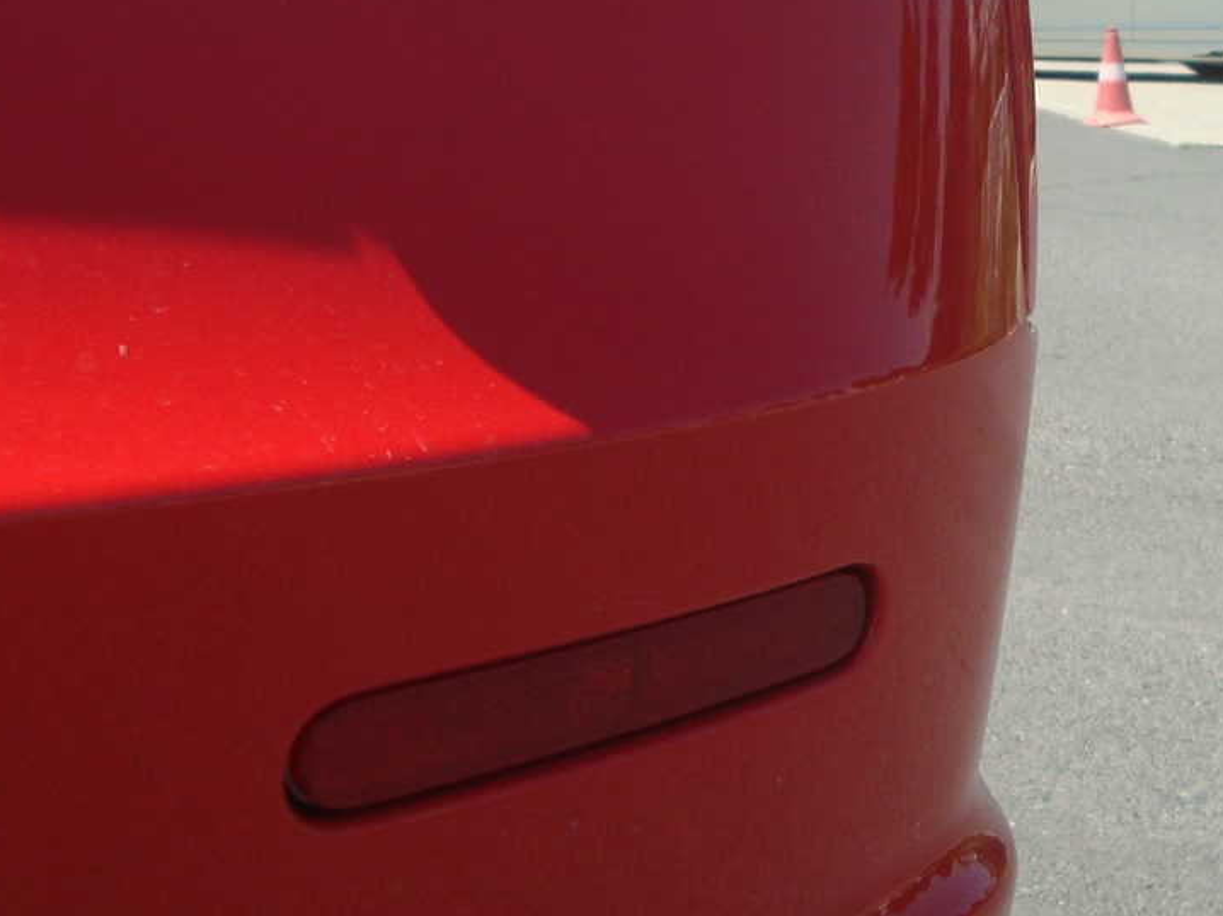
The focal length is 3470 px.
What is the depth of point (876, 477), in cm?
116.2
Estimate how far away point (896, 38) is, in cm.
118.3
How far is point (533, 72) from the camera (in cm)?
107.3
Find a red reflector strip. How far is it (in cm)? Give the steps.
Location: (573, 698)
Edge pixels: (288, 780), (866, 612)
Apparent span = √((866 - 288)² + (780 - 612)²) = 602 px
Real span ≈ 18.6 cm
Distance from the camera = focal length × real span / apparent span = 3470 × 18.6 / 602 = 107.2 cm
